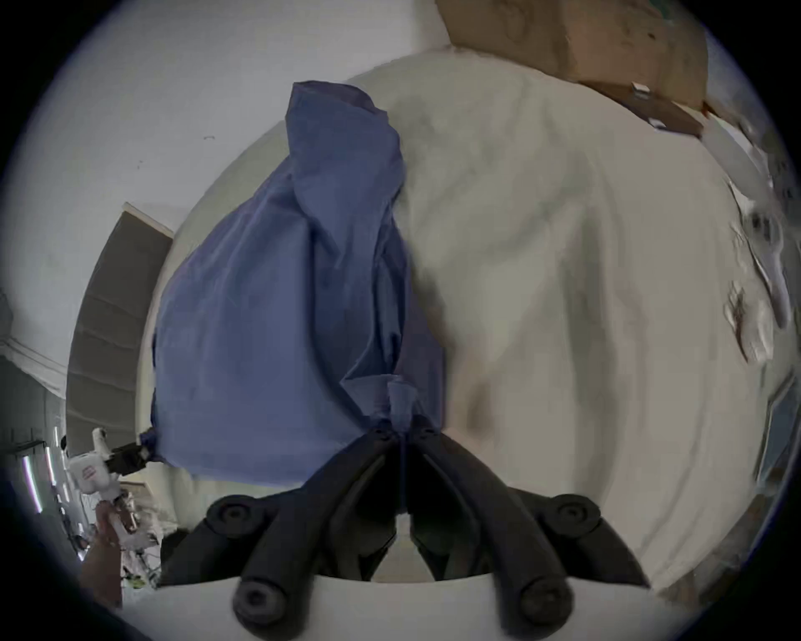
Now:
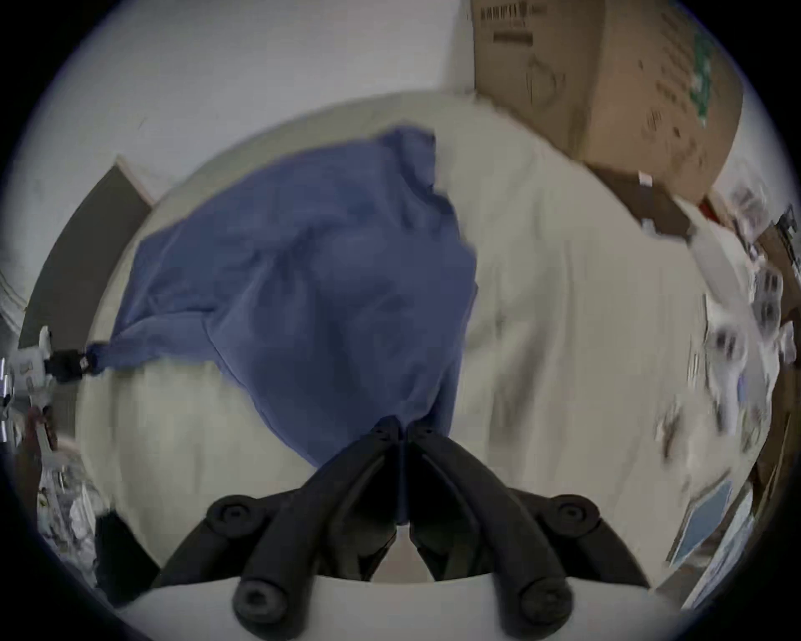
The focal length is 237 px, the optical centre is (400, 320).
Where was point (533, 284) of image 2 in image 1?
[567, 181]
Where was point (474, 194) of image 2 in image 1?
[484, 122]
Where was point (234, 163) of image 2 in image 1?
[242, 175]
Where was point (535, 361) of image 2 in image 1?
[594, 248]
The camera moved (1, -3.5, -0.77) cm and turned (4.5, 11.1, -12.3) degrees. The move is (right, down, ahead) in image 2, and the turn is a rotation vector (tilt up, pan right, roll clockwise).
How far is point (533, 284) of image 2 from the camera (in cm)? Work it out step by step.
Match in image 1: (567, 181)
Lens distortion: too large to triangulate
Depth by eye: about 15.0 cm
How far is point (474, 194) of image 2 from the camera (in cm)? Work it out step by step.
Match in image 1: (484, 122)
Lens distortion: too large to triangulate
Depth by eye: about 19.9 cm
